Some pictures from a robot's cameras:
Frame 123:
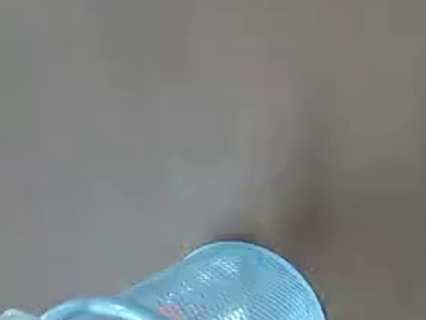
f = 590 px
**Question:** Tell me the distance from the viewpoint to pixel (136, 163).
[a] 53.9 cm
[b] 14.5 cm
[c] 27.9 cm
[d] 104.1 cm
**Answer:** c

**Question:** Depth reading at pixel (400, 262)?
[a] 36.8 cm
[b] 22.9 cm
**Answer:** b

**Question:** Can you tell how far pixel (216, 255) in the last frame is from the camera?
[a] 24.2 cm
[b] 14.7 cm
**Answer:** a

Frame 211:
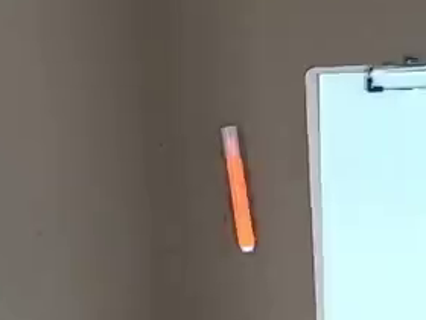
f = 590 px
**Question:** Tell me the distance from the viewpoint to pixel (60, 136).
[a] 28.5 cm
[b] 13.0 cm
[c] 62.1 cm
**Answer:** c

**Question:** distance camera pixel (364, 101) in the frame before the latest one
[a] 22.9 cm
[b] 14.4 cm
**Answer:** a

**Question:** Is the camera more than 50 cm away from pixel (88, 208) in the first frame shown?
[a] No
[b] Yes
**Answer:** a

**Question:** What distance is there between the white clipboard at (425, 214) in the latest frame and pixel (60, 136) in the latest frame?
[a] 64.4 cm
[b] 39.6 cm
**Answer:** b

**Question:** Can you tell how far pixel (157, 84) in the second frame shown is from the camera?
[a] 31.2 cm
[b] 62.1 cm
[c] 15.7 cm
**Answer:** b

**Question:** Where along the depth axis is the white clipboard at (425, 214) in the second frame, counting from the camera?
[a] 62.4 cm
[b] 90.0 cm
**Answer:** a

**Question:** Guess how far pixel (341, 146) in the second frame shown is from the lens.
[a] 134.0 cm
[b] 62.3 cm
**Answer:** b

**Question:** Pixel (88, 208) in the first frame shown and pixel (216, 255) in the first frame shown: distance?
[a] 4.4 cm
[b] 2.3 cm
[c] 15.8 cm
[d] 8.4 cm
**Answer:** d

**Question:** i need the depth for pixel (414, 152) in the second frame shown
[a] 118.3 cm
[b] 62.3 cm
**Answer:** b

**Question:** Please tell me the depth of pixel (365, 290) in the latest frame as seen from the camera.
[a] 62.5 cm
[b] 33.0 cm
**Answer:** a

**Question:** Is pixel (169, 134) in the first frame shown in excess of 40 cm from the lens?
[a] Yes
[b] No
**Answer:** b

